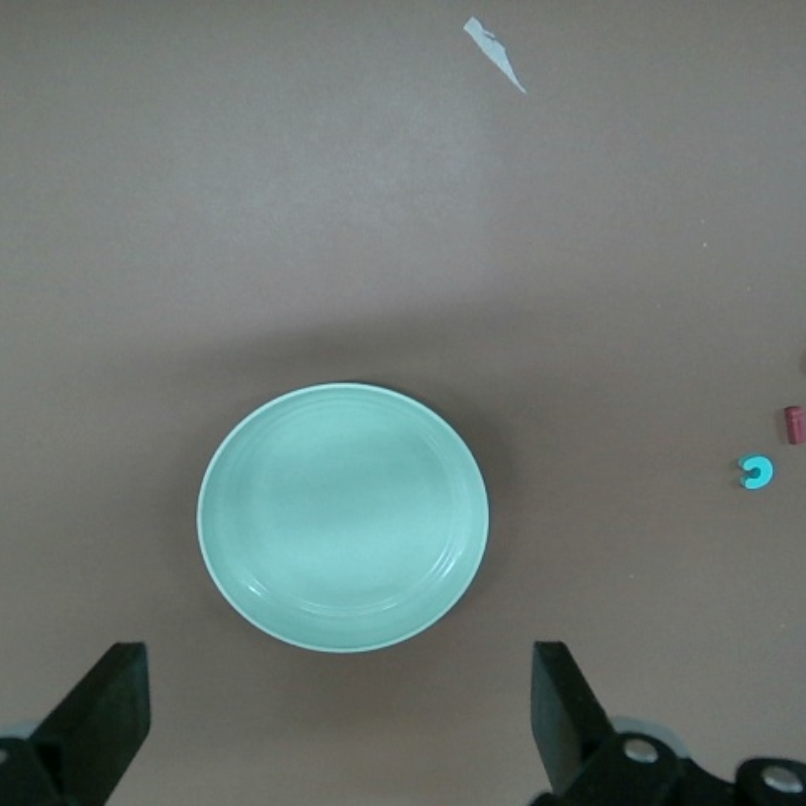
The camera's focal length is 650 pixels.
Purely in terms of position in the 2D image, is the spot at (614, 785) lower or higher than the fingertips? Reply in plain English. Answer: In the 2D image, the spot at (614, 785) appears lower than the fingertips.
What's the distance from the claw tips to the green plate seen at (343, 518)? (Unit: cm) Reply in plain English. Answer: Something like 30 cm.
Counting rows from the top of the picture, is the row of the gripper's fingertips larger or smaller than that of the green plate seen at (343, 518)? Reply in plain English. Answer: The row number is larger for the gripper's fingertips.
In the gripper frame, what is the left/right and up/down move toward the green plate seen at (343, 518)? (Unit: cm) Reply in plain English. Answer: The gripper should go 2 cm left and 4 cm down.
